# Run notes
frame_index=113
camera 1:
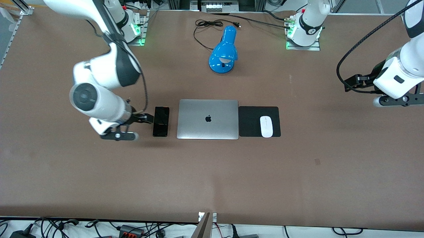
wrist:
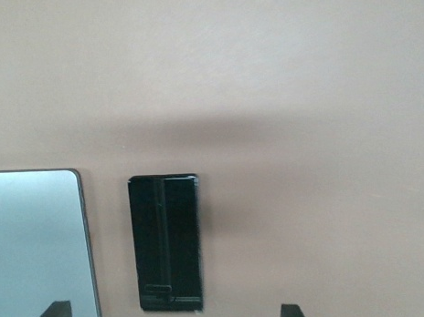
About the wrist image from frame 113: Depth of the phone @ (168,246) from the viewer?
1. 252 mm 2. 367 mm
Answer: 2
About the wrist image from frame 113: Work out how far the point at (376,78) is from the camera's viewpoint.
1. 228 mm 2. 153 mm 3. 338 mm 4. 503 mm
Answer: 3
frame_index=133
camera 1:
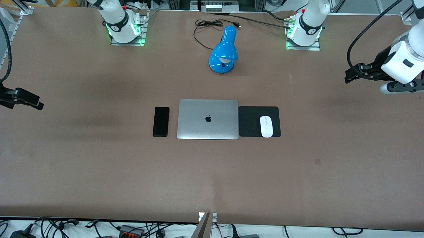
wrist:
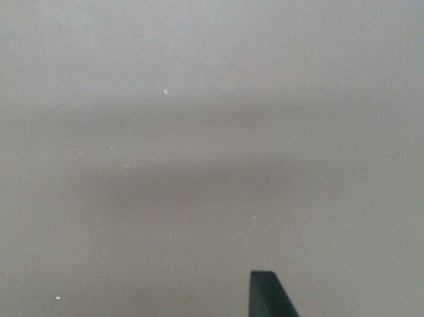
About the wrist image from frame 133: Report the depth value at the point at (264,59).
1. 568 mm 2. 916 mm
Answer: 1
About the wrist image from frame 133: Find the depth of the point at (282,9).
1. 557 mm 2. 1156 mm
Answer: 1
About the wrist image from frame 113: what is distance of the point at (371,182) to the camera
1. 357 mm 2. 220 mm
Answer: 1
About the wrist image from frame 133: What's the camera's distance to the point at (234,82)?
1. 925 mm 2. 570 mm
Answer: 2
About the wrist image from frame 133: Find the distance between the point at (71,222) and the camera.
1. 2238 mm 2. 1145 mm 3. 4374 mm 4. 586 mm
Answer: 4
